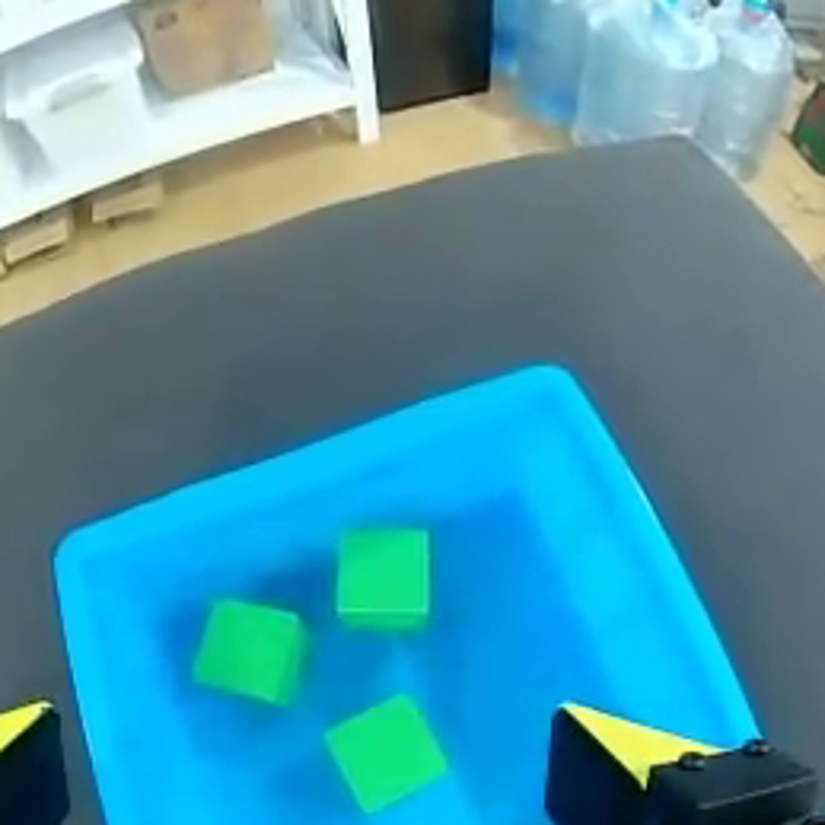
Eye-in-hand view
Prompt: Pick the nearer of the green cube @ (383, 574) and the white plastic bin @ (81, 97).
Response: The green cube.

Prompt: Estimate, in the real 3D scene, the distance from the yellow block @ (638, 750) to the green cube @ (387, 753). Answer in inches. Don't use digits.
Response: Four inches.

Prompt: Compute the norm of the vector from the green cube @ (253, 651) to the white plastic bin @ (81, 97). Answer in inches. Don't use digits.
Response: Fifty-two inches.

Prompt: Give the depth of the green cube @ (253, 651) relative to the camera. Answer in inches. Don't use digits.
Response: Eight inches.

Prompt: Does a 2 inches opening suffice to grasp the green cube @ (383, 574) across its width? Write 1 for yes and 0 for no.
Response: 1

